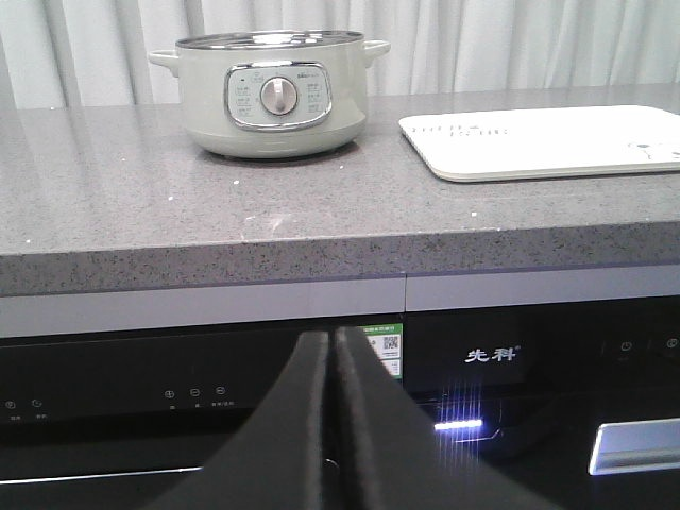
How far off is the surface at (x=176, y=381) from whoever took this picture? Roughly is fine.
20 in
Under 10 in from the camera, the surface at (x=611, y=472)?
no
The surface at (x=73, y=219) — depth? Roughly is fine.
20 in
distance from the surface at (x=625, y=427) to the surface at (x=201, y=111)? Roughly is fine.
23 in
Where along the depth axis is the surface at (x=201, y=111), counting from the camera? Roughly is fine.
24 in
